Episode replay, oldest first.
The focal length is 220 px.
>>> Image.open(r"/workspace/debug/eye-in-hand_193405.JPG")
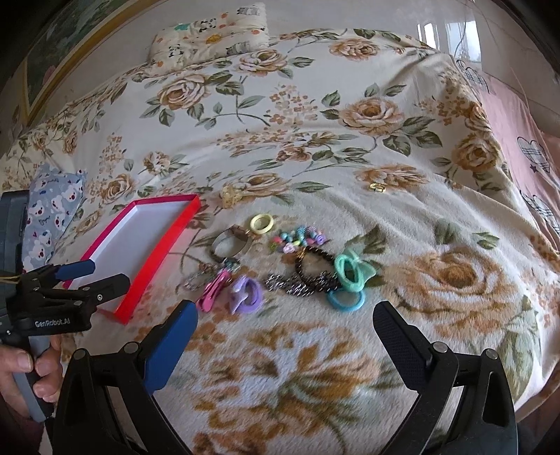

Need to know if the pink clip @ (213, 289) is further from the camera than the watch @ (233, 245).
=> Nope.
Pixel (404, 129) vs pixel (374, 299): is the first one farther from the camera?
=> Yep.
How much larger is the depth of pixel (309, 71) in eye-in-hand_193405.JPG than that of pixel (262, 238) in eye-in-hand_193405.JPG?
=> 0.185 meters.
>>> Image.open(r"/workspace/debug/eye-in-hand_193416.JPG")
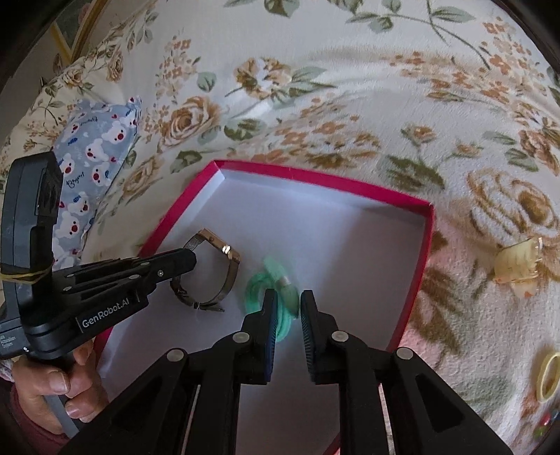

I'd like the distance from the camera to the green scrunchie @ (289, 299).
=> 0.121 meters.
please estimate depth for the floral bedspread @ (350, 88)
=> 0.246 meters.
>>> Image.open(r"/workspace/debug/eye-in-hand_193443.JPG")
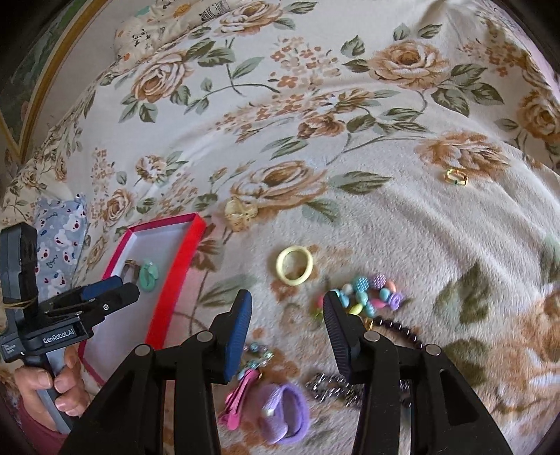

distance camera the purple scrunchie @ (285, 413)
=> 0.115 meters.
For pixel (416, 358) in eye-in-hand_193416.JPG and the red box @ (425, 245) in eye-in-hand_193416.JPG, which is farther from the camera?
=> The red box @ (425, 245) in eye-in-hand_193416.JPG.
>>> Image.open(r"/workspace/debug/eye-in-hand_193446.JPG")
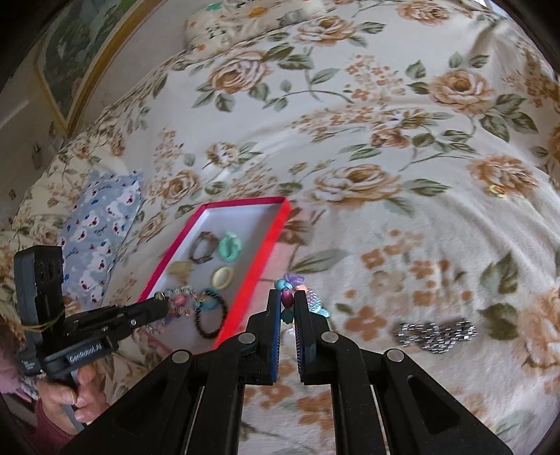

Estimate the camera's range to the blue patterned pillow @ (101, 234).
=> 0.549 meters.
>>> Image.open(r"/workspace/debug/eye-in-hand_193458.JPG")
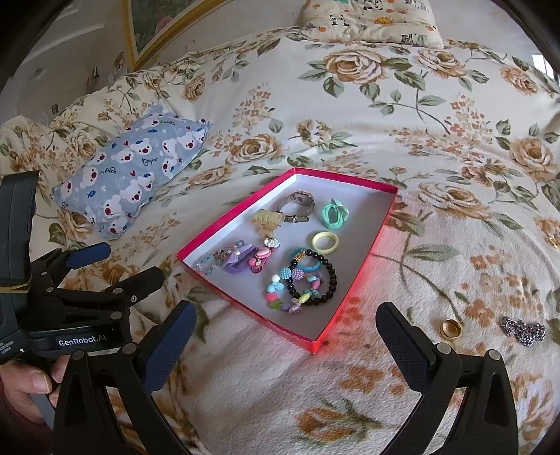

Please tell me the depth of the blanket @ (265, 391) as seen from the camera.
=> 0.146 meters.
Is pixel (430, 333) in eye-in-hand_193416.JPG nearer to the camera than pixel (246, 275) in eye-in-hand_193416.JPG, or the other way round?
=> Pixel (430, 333) in eye-in-hand_193416.JPG.
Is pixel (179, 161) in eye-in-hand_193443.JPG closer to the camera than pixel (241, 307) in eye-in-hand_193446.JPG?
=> Nope.
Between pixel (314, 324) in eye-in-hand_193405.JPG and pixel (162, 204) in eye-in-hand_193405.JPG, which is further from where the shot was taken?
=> Pixel (162, 204) in eye-in-hand_193405.JPG.
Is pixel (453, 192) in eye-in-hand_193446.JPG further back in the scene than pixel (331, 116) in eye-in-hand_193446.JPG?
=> Nope.
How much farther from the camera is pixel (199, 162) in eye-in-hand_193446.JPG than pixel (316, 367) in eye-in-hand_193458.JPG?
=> 0.427 meters.
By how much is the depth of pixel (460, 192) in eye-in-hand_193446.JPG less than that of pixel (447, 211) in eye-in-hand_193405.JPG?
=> 0.049 meters.
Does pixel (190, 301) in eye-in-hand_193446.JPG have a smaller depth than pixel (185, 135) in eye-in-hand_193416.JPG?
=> Yep.
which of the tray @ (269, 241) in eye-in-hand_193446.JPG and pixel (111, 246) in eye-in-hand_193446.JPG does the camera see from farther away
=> Pixel (111, 246) in eye-in-hand_193446.JPG.
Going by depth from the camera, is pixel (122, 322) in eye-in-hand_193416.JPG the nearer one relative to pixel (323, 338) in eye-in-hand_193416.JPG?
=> Nope.
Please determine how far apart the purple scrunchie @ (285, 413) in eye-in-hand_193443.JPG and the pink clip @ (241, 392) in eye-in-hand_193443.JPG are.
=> 0.040 meters.
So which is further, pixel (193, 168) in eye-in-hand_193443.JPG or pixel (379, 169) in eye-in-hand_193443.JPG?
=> Pixel (193, 168) in eye-in-hand_193443.JPG.
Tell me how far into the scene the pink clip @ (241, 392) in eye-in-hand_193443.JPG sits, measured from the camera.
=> 0.136 meters.
